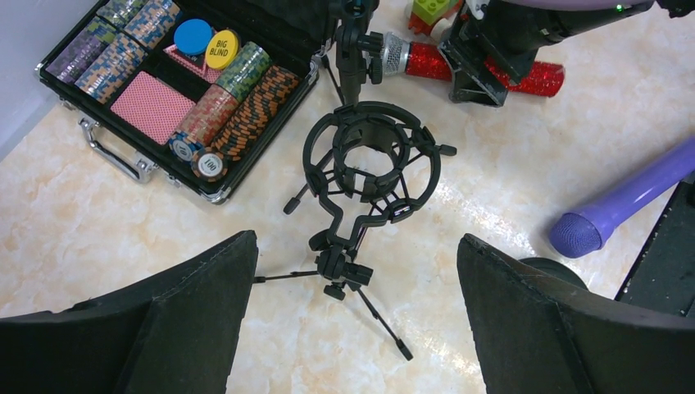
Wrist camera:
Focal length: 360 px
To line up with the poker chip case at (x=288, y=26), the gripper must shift left.
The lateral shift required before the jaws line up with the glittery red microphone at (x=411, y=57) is 6.9 cm right.
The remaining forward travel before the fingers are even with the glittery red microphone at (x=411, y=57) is 31.5 cm.
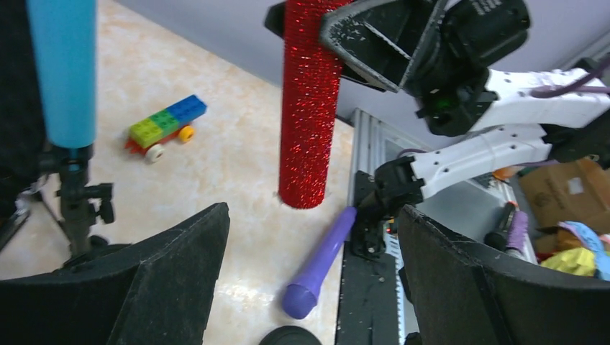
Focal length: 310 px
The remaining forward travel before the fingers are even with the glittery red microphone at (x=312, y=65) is 8.7 cm.
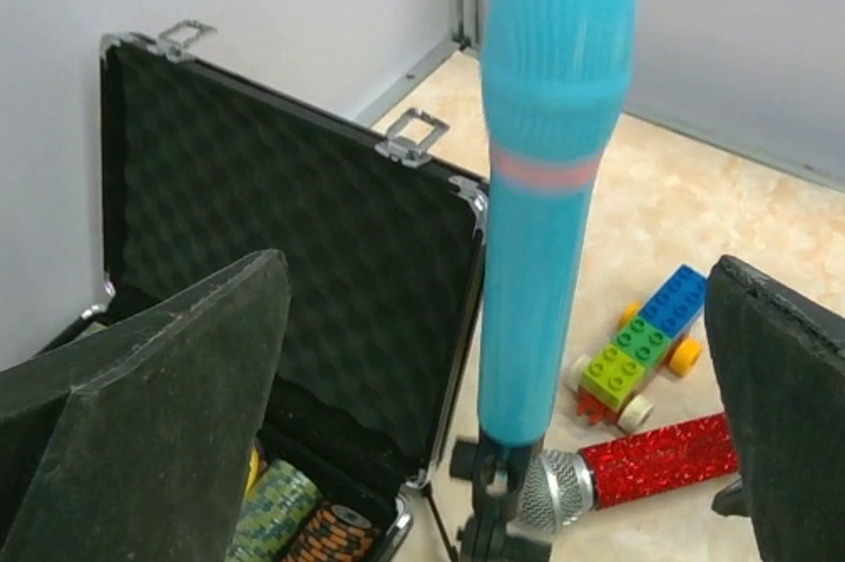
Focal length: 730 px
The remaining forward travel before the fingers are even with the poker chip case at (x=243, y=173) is 22.1 cm.
